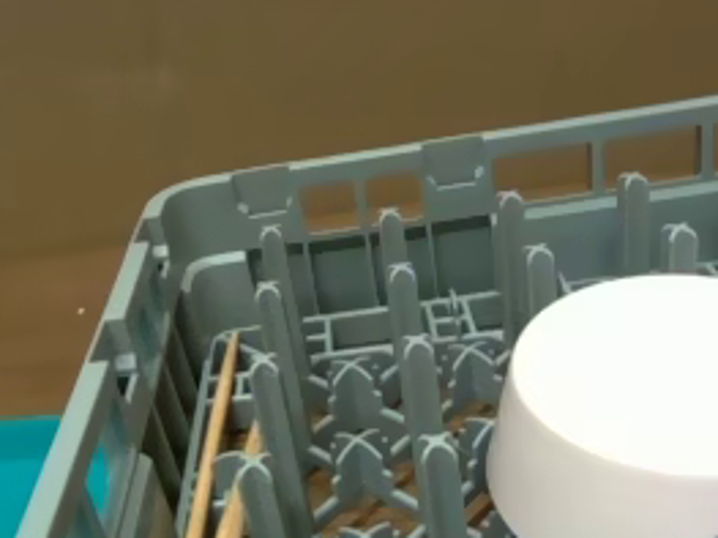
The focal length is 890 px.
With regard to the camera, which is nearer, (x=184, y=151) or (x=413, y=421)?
(x=413, y=421)

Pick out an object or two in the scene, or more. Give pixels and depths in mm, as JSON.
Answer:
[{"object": "upturned bowl", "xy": [689, 435], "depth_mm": 245}]

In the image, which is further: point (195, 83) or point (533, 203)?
point (195, 83)

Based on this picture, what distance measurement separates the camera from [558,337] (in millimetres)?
290

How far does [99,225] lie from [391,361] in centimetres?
30.4

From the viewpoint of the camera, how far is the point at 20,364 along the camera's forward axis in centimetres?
49.7

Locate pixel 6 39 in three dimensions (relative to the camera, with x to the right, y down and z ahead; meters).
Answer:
(-0.236, -0.154, 0.571)

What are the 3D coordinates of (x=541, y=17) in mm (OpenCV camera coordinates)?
(114, -158, 568)

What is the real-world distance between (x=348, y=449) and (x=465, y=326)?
12.0cm

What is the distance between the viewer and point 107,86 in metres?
0.59

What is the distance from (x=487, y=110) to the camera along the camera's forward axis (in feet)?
1.95

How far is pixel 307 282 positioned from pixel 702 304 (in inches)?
8.33

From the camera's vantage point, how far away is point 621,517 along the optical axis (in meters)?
0.24

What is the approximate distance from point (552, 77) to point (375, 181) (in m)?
0.20

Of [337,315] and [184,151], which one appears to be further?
[184,151]

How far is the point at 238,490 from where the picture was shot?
0.791ft

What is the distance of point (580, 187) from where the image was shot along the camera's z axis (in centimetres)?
45.5

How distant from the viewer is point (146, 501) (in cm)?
30.7
